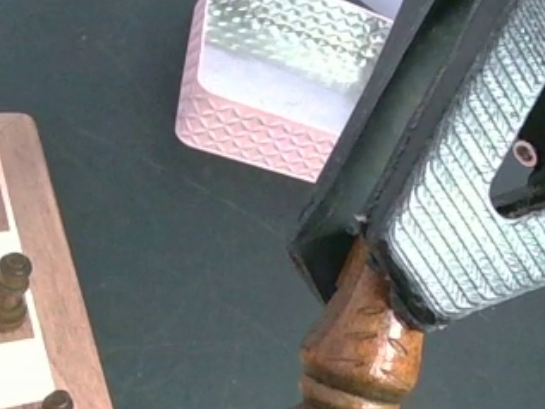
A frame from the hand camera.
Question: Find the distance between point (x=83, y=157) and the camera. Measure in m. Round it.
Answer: Depth: 0.43 m.

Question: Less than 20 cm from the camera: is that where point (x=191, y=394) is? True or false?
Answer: false

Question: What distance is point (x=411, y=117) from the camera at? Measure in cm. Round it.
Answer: It's roughly 9 cm from the lens.

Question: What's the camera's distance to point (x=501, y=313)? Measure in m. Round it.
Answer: It's 0.48 m away.

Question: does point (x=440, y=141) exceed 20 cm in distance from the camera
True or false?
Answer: false

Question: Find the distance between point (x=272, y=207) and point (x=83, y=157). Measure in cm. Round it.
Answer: It comes to 13 cm.

